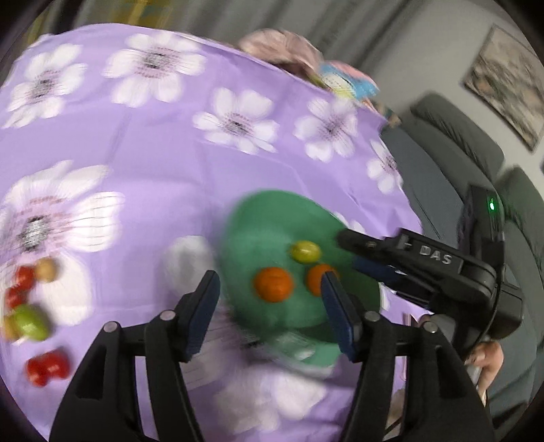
What's the depth of the surface at <309, 162> in this frame in inches? Tell me briefly.
The surface at <309, 162> sits 24.6 inches from the camera.
Camera-to-surface at <439, 138> range in inches? Use a full sentence.
In this image, the depth of the surface at <439, 138> is roughly 25.7 inches.
How far into the scene is the surface at <343, 142>, counting from the camera in inches? Tell me briefly.
The surface at <343, 142> sits 25.3 inches from the camera.
Okay, the surface at <207, 243> versus the surface at <282, 141>: which one's closer to the camera? Use a full sentence.
Of the surface at <207, 243> and the surface at <282, 141>, the one in front from the camera's view is the surface at <207, 243>.
Determine whether the surface at <253, 220> is positioned farther from the camera than the surface at <163, 61>.
No
